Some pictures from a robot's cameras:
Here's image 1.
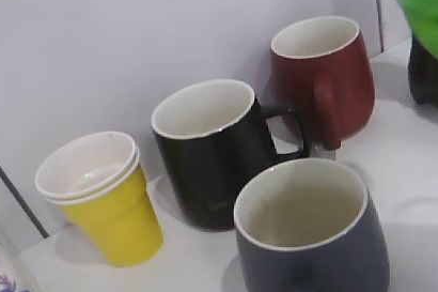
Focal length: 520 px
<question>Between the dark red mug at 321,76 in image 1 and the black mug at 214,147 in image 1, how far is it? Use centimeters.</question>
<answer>11.7 cm.</answer>
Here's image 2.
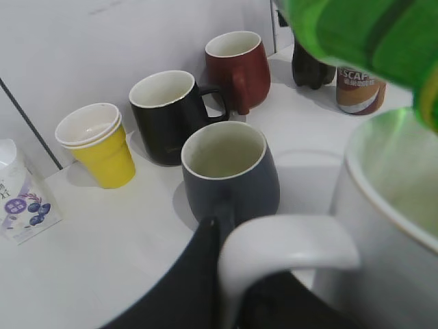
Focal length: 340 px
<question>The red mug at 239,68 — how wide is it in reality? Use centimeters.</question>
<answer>8.6 cm.</answer>
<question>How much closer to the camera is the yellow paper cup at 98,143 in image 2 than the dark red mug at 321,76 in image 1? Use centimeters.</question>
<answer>7.2 cm.</answer>
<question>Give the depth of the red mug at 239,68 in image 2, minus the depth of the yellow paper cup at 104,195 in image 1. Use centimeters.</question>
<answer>8.2 cm.</answer>
